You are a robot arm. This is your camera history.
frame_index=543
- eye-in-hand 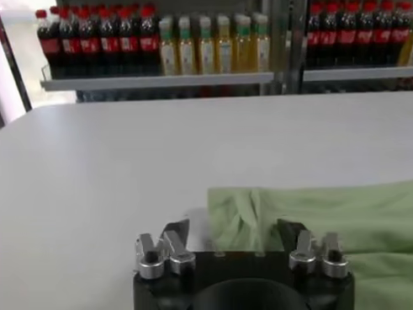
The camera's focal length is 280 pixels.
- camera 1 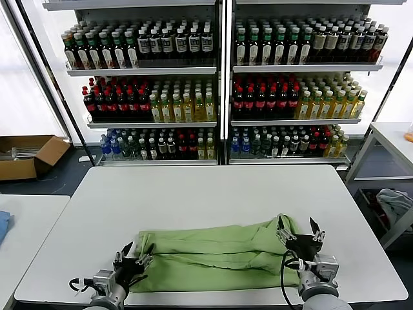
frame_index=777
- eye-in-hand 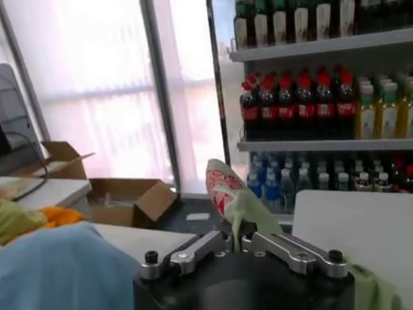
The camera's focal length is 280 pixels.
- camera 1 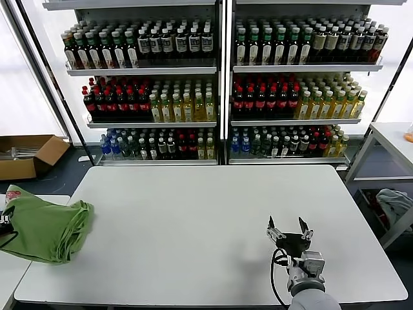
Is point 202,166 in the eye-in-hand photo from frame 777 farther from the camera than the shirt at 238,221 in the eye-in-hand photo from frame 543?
Yes
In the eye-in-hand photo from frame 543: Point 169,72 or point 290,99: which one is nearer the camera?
Point 290,99
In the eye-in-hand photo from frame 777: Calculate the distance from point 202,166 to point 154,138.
Roughly 423 mm
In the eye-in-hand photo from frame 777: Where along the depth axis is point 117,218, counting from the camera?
Roughly 1806 mm
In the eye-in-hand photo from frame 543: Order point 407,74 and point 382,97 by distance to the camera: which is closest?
Point 382,97
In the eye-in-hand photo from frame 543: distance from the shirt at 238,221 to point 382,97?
Roughly 497 mm
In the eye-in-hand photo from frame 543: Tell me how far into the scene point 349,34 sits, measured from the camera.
Roughly 1039 mm
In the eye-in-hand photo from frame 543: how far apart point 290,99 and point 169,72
Roughly 641 mm
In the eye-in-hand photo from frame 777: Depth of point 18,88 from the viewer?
Roughly 2302 mm
